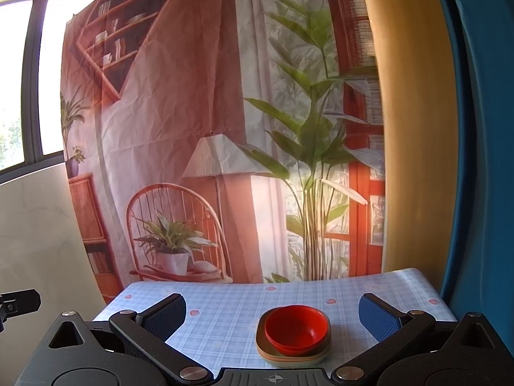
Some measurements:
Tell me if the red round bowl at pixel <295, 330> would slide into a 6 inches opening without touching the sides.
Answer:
Yes.
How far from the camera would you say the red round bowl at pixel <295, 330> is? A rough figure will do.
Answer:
20 inches, roughly.
